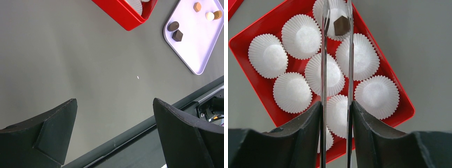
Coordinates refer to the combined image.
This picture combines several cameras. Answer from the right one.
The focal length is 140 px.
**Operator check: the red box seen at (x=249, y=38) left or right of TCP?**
left

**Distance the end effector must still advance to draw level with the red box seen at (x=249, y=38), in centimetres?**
13.1

